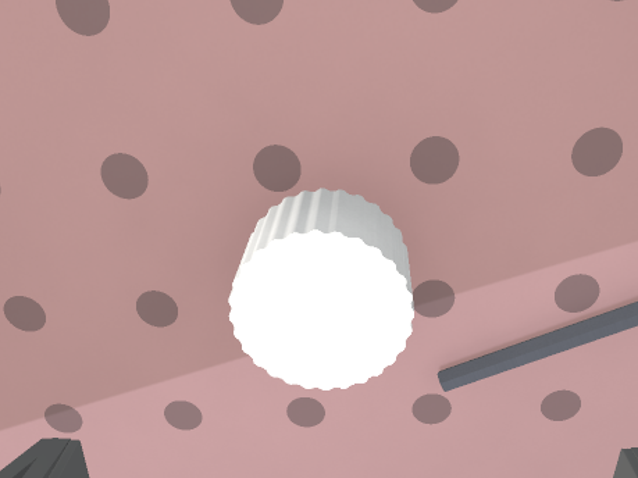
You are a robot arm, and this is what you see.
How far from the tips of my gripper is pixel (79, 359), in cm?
11.2 cm in a straight line.

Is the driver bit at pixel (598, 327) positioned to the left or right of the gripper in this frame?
It's right for the driver bit at pixel (598, 327).

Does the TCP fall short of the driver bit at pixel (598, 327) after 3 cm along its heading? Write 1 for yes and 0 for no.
1

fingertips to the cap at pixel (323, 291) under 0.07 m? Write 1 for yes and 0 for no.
1

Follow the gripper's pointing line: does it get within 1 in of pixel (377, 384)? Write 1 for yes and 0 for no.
0

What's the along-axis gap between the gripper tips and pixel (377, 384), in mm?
Around 74 mm to go.

